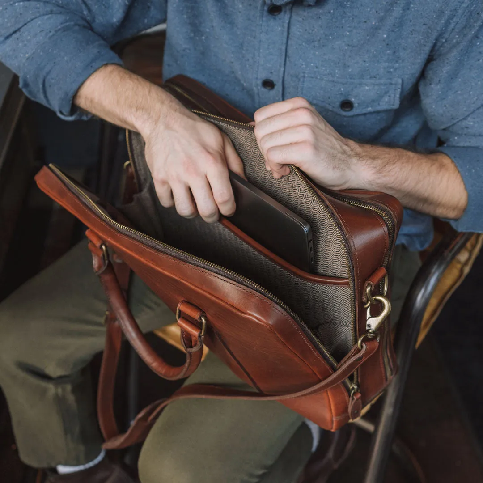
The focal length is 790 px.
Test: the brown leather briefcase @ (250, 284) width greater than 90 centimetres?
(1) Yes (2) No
(2) No
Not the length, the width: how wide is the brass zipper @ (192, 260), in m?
0.009 metres
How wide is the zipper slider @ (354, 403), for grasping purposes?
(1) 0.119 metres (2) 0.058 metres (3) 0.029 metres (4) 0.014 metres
(4) 0.014 metres
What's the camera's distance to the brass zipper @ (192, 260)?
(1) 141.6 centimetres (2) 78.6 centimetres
(2) 78.6 centimetres
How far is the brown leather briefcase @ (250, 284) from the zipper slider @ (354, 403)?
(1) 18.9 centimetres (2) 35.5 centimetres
(1) 18.9 centimetres
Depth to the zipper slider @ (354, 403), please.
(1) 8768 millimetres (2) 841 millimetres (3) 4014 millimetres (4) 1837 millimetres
(2) 841 millimetres
